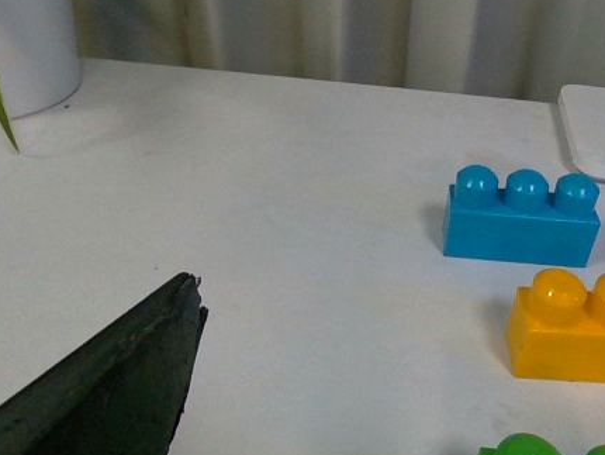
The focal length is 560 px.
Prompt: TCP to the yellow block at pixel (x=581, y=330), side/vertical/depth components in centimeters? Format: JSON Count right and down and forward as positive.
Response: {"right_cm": 9.5, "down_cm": 13.7, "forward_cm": 13.2}

